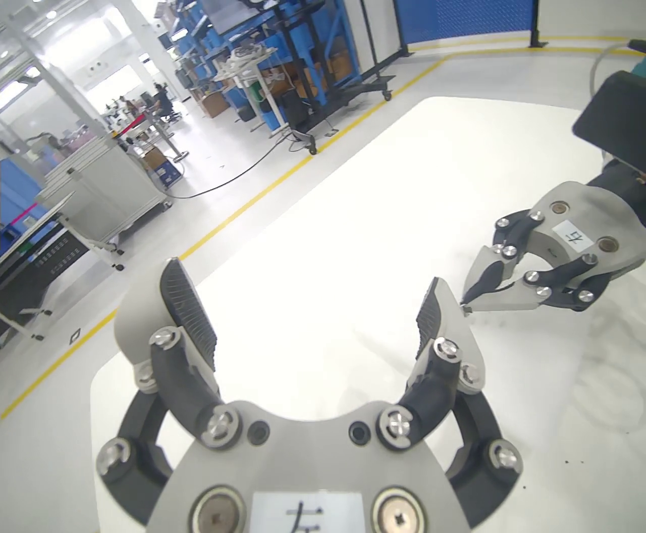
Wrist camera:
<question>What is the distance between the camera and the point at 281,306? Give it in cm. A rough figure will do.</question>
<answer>38 cm.</answer>
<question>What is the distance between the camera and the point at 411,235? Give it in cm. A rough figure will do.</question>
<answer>36 cm.</answer>
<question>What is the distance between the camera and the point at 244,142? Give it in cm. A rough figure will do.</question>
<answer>322 cm.</answer>
